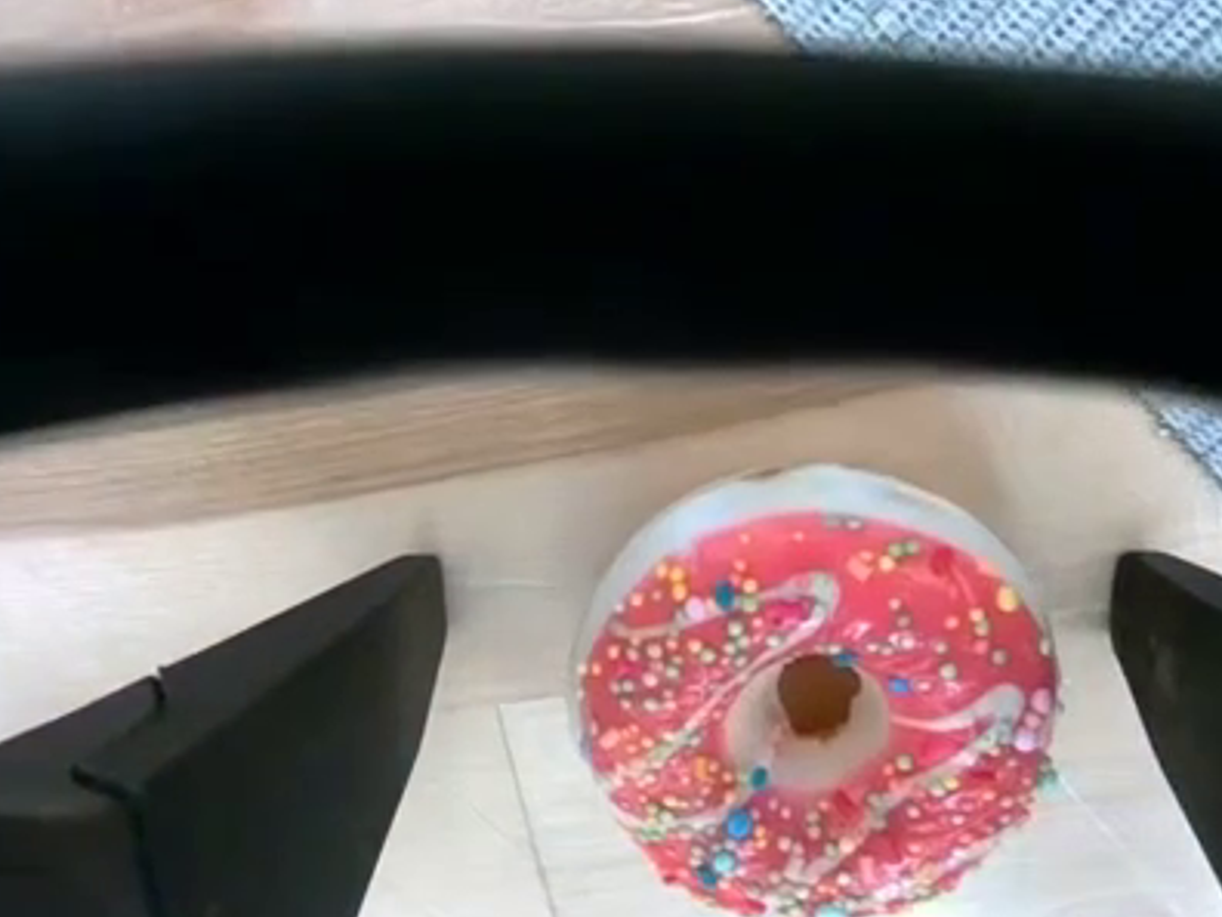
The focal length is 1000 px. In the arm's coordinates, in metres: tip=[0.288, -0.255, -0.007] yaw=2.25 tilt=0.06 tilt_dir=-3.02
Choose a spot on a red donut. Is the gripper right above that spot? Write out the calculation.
Red donut: pixel (816, 699)
Where the gripper would land: (791, 602)
Error right in the image ≈ 0.002 m
Error up in the image ≈ -0.010 m
Image right, in the arm's axes = (cos(yaw), sin(yaw)) = (cos(2.25), sin(2.25)) = (-0.628, 0.778)
Image up, in the arm's axes = (-sin(yaw), cos(yaw)) = (-0.778, -0.628)
Move = error right × image right + error up × image up = 0.002 × (-0.628, 0.778) + (-0.010) × (-0.778, -0.628) = (0.007, 0.008) m
Target = tip + move = (0.288, -0.255) + (0.007, 0.008) = (0.295, -0.247) m
Distance to move = √(0.007² + 0.008²) = 0.011 m
Lined up (within 0.02 m)? 0.011 < 0.02, so yes
